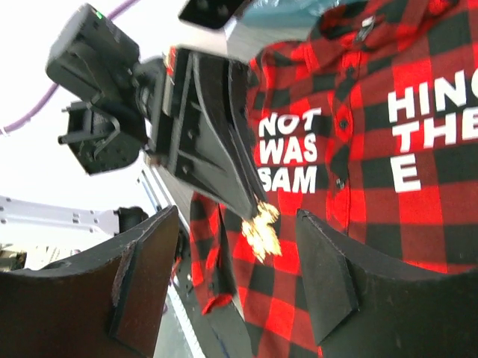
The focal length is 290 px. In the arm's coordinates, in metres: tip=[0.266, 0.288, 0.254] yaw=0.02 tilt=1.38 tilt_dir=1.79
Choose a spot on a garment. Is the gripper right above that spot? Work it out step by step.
Garment: at (362, 110)
Going straight down, the gripper lands at: (398, 262)
Offset right in the image ≈ -0.001 m
Offset up in the image ≈ 0.186 m
Image right, in the arm's axes = (cos(yaw), sin(yaw)) = (cos(0.02), sin(0.02)) = (1.000, 0.020)
Image up, in the arm's axes = (-sin(yaw), cos(yaw)) = (-0.020, 1.000)
Move = offset right × image right + offset up × image up = -0.001 × (1.000, 0.020) + 0.186 × (-0.020, 1.000) = (-0.005, 0.186) m
Target = tip + move = (0.266, 0.288) + (-0.005, 0.186) = (0.261, 0.474) m
Distance to move = √((-0.005)² + 0.186²) = 0.186 m
Lined up (within 0.02 m)? 0.186 ≥ 0.02, so no
